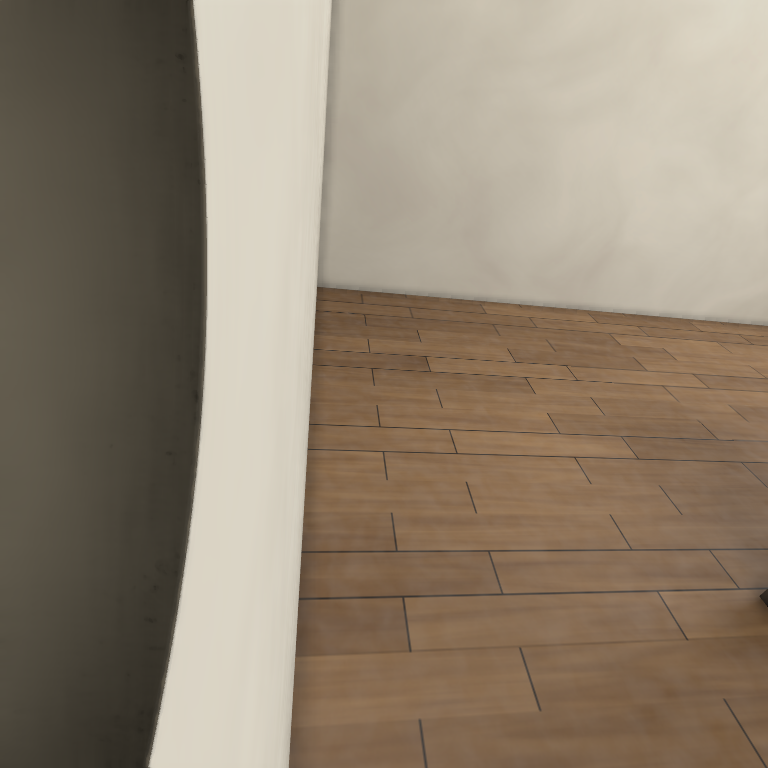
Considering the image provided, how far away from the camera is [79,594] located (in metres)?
0.151

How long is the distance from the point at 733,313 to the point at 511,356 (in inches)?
51.65

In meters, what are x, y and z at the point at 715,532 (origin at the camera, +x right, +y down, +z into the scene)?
(0.746, 0.334, 1.002)

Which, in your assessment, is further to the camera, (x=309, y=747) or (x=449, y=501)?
(x=449, y=501)

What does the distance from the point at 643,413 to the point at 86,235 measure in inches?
59.55

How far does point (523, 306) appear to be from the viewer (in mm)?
1917

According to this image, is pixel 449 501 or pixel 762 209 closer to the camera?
pixel 449 501

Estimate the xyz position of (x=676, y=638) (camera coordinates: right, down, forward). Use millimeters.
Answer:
(516, 449, 785)

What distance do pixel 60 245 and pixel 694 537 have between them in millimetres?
1215

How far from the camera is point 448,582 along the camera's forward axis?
813 millimetres

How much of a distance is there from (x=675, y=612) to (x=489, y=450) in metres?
0.480

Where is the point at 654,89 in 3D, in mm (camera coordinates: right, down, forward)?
(910, -991, 1498)

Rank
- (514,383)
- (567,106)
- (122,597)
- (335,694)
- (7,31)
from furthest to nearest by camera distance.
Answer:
(567,106), (514,383), (335,694), (122,597), (7,31)

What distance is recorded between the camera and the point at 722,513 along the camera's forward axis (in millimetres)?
1054

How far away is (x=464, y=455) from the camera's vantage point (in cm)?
109.7

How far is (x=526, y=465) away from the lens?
3.602ft

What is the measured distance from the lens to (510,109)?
1491mm

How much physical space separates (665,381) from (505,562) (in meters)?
1.066

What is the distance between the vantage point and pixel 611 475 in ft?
3.643

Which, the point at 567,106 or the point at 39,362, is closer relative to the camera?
the point at 39,362

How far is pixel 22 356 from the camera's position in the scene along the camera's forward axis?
115mm

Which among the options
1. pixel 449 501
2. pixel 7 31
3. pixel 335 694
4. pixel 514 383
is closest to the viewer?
pixel 7 31

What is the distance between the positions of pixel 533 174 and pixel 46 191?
177.5cm
